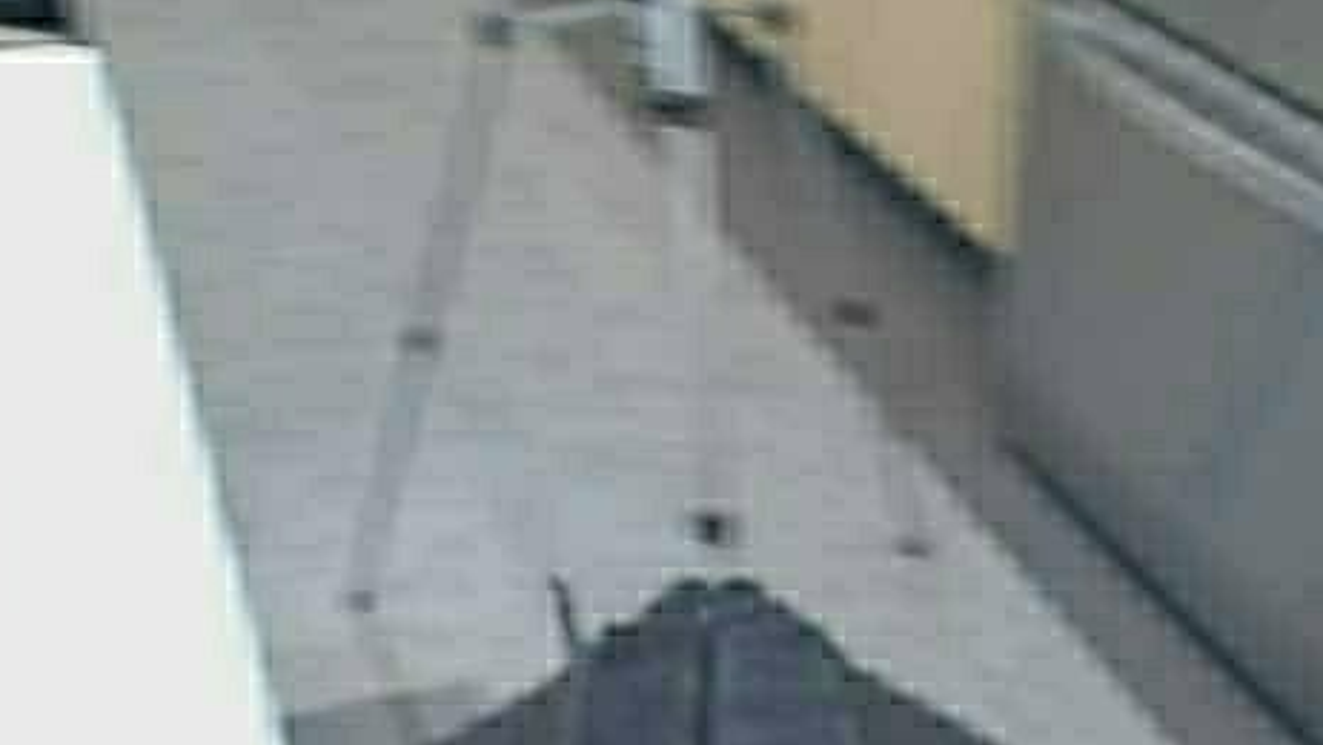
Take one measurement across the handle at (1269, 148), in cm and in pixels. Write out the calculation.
Physical size ≈ 8.9 cm
Endpoints: (1245, 191), (1290, 112)
Size in the image = √((1290 - 1245)² + (191 - 112)²) = 91 px
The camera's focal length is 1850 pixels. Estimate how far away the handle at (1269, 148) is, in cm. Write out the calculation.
Depth = focal length × physical size / size in the image = 1850 × 8.9 / 91 = 180.9 cm
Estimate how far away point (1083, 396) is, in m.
2.281
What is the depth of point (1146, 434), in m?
2.158
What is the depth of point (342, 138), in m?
3.379
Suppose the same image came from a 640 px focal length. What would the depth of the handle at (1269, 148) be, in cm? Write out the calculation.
Depth = focal length × physical size / size in the image = 640 × 8.9 / 91 = 62.6 cm
